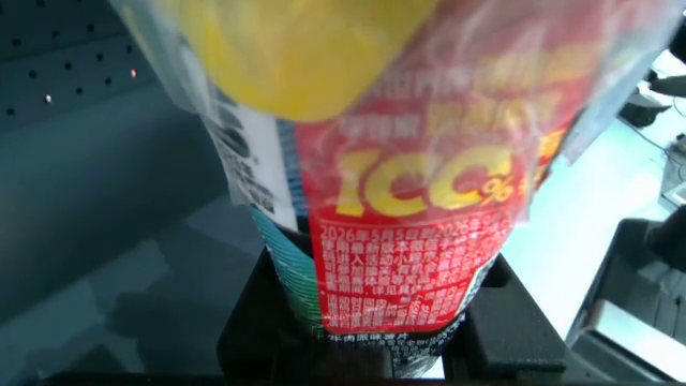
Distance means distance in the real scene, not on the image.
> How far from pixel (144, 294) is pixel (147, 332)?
25 mm
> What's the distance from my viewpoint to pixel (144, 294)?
218 mm
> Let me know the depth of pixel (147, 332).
205 mm
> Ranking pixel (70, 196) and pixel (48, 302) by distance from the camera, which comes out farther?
Pixel (70, 196)
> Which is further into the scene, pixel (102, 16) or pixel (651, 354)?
Pixel (651, 354)
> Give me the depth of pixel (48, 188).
244 mm
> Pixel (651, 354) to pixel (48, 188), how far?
544 mm
